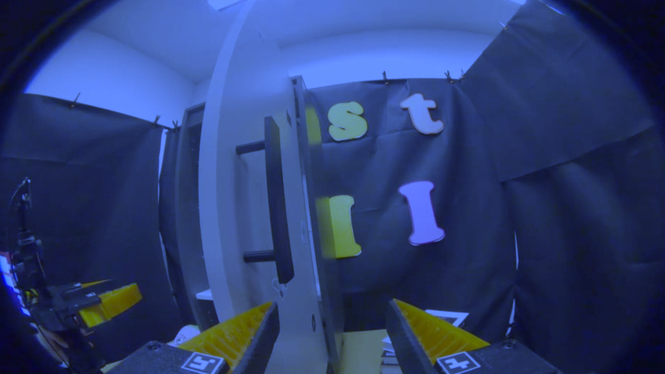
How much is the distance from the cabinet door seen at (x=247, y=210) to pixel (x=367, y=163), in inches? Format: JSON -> {"answer_in": 32.6}
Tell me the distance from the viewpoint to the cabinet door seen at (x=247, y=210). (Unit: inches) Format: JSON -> {"answer_in": 7.2}
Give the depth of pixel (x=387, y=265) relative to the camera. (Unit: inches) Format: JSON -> {"answer_in": 32.2}
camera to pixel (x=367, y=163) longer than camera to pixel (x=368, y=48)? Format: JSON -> {"answer": false}
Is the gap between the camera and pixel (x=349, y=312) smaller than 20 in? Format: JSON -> {"answer": false}
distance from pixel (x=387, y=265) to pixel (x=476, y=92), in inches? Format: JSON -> {"answer_in": 40.0}
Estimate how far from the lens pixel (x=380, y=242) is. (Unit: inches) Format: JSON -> {"answer_in": 33.4}
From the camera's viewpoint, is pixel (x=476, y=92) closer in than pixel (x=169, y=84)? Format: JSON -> {"answer": true}
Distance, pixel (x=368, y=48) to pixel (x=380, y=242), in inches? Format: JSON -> {"answer_in": 56.4}
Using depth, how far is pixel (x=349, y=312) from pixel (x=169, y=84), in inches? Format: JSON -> {"answer_in": 84.7}
